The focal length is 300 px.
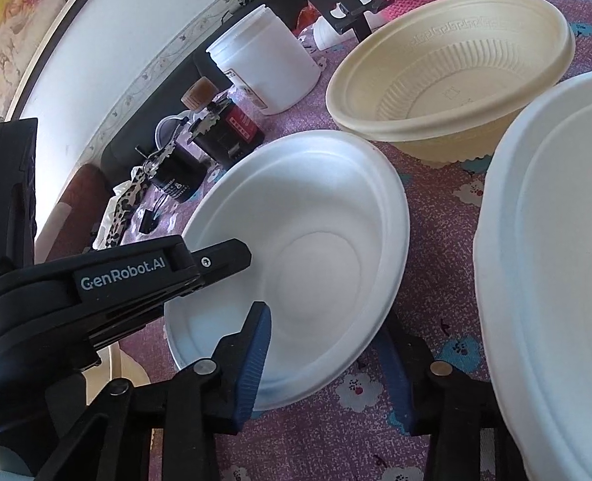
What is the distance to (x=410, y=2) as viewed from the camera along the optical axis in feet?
0.651

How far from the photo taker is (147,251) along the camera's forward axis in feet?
0.309

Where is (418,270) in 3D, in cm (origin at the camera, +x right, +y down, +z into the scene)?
(5.5, 1.4, 12.7)

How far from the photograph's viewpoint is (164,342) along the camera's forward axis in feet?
0.727

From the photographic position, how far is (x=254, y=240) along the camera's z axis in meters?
0.176

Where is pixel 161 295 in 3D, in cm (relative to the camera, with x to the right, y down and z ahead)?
(-4.9, 2.0, 10.0)

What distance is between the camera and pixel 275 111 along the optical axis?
1.010ft

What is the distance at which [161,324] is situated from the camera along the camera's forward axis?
23.8 cm

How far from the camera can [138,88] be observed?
1.358 metres

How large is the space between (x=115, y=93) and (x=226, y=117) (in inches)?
63.99

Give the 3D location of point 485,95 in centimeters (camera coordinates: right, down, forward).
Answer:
(11.6, -9.0, 14.4)

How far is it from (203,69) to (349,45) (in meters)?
1.129

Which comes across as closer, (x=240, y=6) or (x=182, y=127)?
(x=182, y=127)

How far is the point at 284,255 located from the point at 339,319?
5.1 cm

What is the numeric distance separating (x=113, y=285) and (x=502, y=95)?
14.2 centimetres

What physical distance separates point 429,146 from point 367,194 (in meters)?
0.034

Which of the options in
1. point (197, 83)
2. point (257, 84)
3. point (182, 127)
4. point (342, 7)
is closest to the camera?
point (342, 7)

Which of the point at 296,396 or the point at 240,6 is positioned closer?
the point at 296,396

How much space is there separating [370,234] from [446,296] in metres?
0.047

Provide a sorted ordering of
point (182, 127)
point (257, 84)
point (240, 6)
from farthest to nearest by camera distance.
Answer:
point (240, 6), point (182, 127), point (257, 84)

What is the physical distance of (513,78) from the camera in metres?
0.128

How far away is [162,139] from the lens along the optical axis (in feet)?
1.155

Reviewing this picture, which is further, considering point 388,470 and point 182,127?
point 182,127
